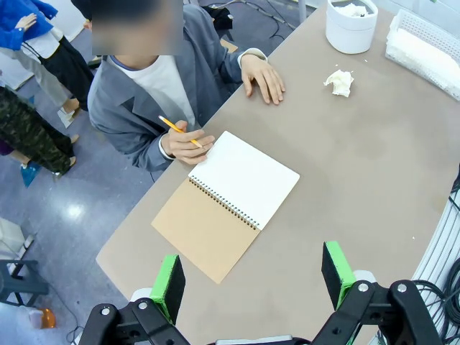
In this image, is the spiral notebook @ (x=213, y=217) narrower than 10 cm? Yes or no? no
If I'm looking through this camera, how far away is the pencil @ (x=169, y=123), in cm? Looks like 56.0 cm.
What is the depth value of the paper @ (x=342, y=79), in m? Depth: 0.587 m.
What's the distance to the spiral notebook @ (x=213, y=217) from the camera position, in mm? Around 549 mm.
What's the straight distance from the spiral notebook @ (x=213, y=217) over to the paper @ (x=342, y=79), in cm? It's about 46.5 cm.
